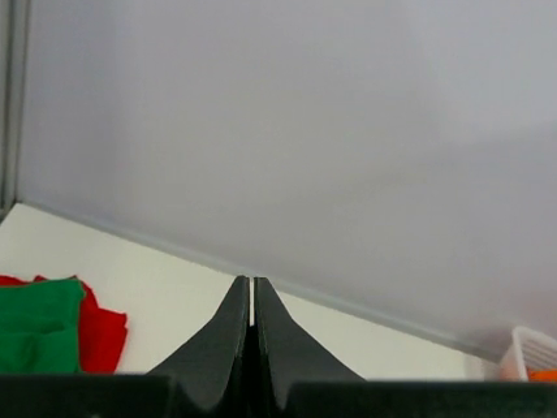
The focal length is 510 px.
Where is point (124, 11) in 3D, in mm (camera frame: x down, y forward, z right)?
(-258, 669, -202)

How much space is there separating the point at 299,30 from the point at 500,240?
19.44 inches

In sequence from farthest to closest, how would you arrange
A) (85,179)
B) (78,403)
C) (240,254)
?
(240,254), (85,179), (78,403)

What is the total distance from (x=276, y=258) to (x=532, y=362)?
56.1cm

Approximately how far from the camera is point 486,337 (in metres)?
1.05

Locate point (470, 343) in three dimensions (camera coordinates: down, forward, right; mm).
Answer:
(276, 1050, 394)

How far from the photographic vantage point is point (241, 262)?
3.124 feet

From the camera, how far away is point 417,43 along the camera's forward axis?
0.68 meters

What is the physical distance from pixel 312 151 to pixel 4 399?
76.6cm

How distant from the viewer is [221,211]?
0.88 metres

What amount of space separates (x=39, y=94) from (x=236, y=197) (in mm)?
339

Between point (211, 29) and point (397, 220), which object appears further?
point (397, 220)

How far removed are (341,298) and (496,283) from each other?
11.21 inches

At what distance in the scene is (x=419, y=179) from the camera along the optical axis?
80.8cm

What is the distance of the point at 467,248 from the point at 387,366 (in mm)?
258

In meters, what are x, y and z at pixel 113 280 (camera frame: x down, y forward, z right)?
(0.119, 0.833, -0.273)

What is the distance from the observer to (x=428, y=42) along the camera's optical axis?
67.4 centimetres

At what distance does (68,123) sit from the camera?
2.566ft

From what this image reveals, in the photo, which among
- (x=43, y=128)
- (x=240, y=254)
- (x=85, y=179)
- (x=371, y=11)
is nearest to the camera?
(x=371, y=11)

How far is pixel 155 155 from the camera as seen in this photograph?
2.661 feet

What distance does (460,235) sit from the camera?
2.870 feet

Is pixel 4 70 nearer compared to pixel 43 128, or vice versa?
pixel 4 70

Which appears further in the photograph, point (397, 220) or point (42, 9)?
point (397, 220)
